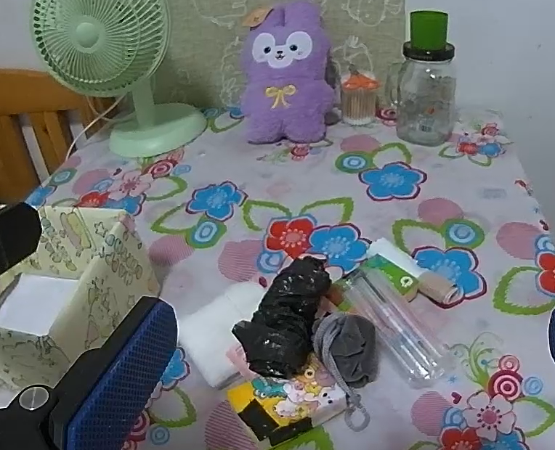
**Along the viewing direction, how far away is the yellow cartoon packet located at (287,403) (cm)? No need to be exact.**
Roughly 30cm from the viewpoint.

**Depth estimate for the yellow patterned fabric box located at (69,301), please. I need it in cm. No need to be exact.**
Estimated at 30cm.

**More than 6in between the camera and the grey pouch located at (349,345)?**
Yes

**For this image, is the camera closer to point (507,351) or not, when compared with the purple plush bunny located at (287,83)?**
Yes

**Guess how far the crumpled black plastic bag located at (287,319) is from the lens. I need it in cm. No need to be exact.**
Estimated at 33cm.

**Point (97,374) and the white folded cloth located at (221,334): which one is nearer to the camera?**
The closer one is point (97,374).

